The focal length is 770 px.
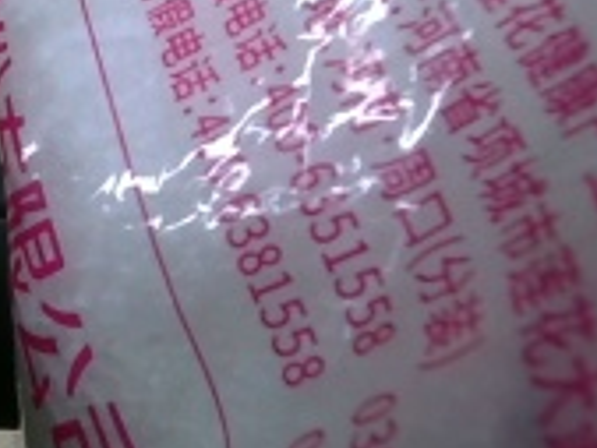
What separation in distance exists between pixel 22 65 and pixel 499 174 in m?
0.052

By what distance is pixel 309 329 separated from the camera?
0.077 meters

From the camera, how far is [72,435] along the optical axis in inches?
2.94

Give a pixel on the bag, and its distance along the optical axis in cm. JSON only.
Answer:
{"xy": [478, 174], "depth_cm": 7.5}

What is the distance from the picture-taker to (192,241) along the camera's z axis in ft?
0.259

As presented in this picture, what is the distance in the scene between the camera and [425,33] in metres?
0.080

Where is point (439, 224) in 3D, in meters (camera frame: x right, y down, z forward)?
(0.013, 0.000, 0.076)

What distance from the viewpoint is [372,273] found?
0.076m

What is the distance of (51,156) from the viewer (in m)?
0.081

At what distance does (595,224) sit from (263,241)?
0.029 m

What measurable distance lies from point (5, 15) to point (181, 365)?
0.047 meters

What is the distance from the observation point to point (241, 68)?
83mm

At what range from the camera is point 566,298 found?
0.072 m

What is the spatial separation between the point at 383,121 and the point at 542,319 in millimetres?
23

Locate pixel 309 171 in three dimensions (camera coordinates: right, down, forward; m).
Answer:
(0.001, -0.005, 0.079)
